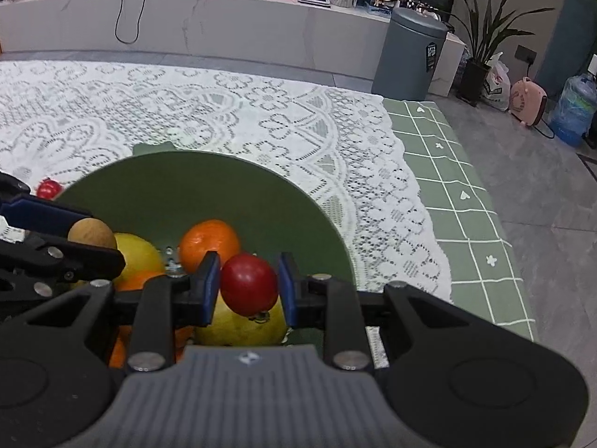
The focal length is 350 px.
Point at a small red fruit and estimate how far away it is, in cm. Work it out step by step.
Position in the image: (249, 284)
Edge pixels: (226, 262), (271, 308)
Span in pixels = √((271 − 226)² + (308 − 262)²) = 64 px
Actual span ≈ 2.8 cm
Distance from the camera = focal length × actual span ÷ span in pixels = 350 × 2.8 ÷ 64 = 15.3 cm
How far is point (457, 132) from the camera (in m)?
1.324
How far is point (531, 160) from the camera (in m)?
1.240
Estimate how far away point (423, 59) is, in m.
1.209
